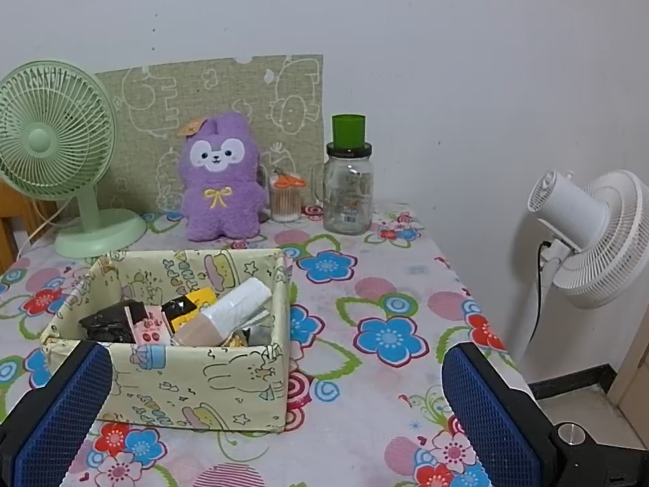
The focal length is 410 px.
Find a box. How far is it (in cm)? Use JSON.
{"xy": [162, 385], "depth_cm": 28.9}
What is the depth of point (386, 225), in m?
0.681
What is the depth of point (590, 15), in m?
0.607
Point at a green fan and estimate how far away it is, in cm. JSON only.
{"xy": [47, 117], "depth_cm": 49.4}
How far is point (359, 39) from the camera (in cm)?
66.3
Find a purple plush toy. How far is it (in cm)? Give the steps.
Position in the image: (225, 195)
Endpoints: (182, 179), (257, 173)
Apparent span = √((257 − 182)² + (179 − 173)²) = 75 px
Real span ≈ 12.3 cm
Distance = focal length × real span ÷ apparent span = 410 × 12.3 ÷ 75 = 67.2 cm
